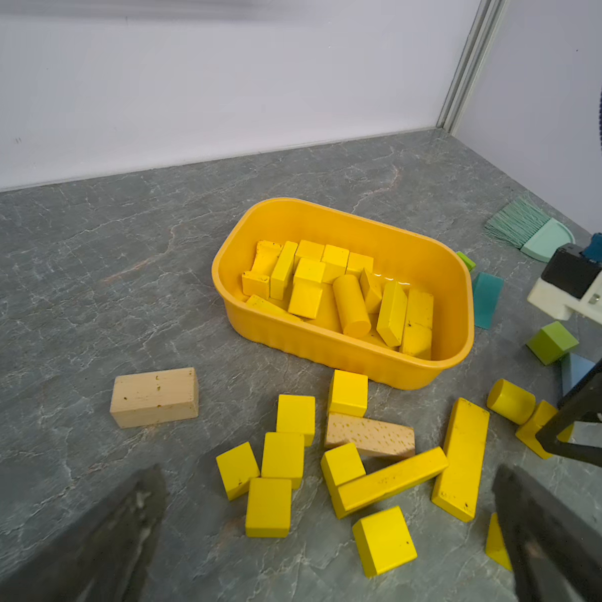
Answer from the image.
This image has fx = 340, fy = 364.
### Tell me the sideways distance I'd have to cover to line up with the yellow block at (457, 483). Answer in m.
right by 0.108

### sideways move needed to align with the cylinder at (511, 402)? Answer in m.
right by 0.174

### How far would my fingertips travel in a straight line to get to the orange tub at (414, 260)? Answer in m. Digits only.
0.331

### Along the approach vector, what's the offset from the TCP to the cylinder at (511, 402)? Answer in m. Digits only.
0.172

### If we only count the gripper's forward direction, how far is the yellow block at (457, 483) from the fingertips? Answer in m. Digits only.
0.113

